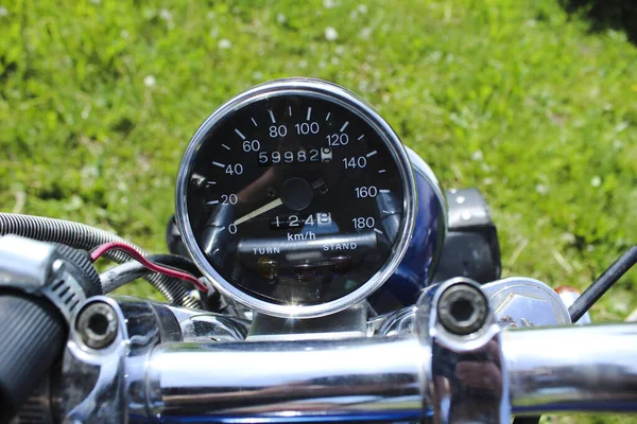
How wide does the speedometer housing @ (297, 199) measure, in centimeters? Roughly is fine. About 9 centimeters, judging by the image.
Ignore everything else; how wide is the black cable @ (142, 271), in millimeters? It's about 5 millimeters across.
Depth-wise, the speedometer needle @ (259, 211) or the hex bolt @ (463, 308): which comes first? the hex bolt
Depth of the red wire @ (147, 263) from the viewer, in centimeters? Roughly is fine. Depth: 35 centimeters.
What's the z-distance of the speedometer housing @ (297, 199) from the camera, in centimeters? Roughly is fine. About 37 centimeters from the camera.
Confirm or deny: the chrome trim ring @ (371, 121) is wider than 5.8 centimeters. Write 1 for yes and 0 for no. 1
